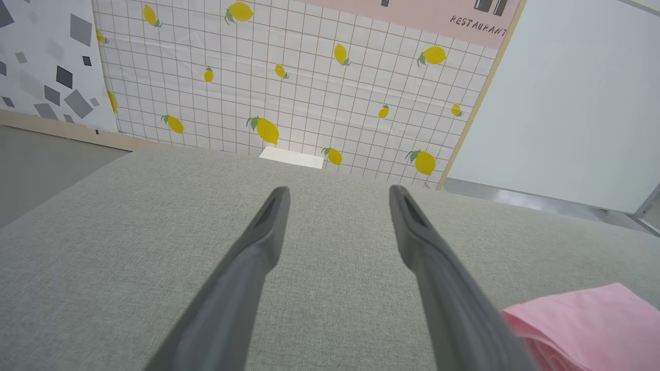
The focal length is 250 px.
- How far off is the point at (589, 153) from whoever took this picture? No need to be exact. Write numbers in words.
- one hundred five centimetres
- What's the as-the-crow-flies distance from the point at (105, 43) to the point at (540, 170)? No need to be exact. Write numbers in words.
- one hundred seventy-five centimetres
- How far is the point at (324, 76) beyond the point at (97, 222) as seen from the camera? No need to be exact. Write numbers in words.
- fifty-five centimetres
